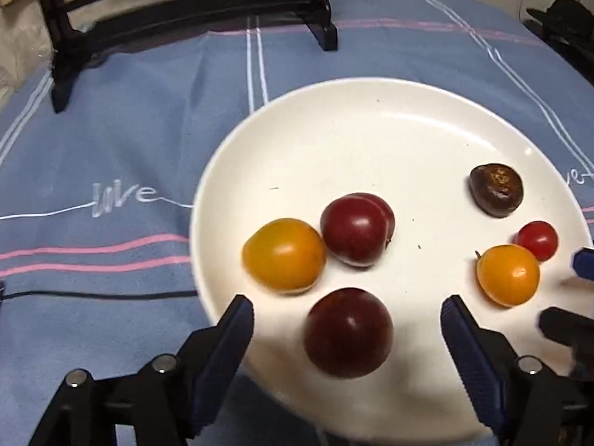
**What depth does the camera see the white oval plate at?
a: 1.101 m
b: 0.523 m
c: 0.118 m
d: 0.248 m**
d

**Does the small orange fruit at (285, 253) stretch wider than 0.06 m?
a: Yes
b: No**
b

